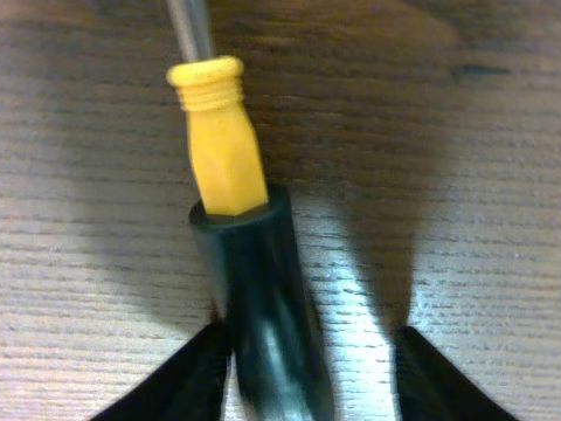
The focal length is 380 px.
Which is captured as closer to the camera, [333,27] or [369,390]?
[333,27]

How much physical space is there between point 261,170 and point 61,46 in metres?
0.039

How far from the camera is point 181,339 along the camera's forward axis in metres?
0.098

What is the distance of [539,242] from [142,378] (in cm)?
10.6

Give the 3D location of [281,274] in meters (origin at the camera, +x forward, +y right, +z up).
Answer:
(0.073, 0.000, -0.012)

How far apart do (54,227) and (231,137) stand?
0.155ft

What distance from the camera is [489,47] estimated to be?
0.203 ft

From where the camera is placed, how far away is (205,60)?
0.208ft

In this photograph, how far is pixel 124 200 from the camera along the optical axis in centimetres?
7.9

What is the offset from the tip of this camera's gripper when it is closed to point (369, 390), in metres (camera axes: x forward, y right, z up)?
(0.011, 0.018, -0.017)

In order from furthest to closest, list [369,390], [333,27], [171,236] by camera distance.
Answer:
1. [369,390]
2. [171,236]
3. [333,27]

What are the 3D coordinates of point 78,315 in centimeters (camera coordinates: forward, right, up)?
(9.5, -4.8, -2.5)

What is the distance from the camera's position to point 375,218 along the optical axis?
7.9 centimetres

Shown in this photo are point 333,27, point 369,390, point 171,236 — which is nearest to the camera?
point 333,27

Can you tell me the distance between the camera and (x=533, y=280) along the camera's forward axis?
85mm

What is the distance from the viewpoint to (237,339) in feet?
0.261

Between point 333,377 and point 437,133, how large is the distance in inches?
2.80

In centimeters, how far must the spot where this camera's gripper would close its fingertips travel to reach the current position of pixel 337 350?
0.9

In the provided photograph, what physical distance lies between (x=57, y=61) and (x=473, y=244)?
8.8cm

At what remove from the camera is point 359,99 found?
6.7 centimetres

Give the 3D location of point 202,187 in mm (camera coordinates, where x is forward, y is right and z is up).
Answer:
(67, -13, 4)

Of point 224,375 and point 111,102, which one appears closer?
point 111,102

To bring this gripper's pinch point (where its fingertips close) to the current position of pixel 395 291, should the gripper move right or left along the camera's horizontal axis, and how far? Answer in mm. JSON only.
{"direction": "right", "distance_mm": 20}

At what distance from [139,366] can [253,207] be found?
64 mm

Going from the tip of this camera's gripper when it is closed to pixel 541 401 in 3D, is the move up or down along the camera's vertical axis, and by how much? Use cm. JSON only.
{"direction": "down", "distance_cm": 2.4}

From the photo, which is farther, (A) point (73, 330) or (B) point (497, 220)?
(A) point (73, 330)

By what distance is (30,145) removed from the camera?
0.245ft
